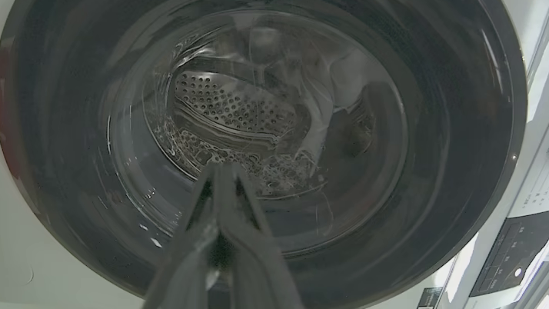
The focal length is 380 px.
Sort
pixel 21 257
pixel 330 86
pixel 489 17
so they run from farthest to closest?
pixel 21 257 → pixel 330 86 → pixel 489 17

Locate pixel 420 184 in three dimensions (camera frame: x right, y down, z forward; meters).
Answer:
(0.138, 0.029, 0.384)

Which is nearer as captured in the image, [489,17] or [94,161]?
[489,17]

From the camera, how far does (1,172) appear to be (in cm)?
39.5

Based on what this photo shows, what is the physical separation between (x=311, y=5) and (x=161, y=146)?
0.218 metres

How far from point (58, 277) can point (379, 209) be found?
0.454 meters

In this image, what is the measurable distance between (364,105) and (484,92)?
0.307ft

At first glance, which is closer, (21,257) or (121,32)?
(121,32)

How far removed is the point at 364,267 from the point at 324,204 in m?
0.087

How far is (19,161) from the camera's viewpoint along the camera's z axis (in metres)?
0.336

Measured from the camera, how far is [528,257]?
0.541m

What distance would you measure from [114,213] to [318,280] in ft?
0.857

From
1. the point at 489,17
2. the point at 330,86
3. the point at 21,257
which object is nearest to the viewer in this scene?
the point at 489,17

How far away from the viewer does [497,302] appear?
1.942 ft

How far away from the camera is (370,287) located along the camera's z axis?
458 mm

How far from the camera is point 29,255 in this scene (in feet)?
1.579

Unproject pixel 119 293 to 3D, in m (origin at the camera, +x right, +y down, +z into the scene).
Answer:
(-0.227, 0.206, 0.524)

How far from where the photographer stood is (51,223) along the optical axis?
1.242ft

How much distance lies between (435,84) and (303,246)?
240 mm

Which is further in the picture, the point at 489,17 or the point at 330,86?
the point at 330,86

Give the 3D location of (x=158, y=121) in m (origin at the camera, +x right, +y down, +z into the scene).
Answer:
(-0.125, -0.036, 0.396)

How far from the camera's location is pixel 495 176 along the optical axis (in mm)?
353

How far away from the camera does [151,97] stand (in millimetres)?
376
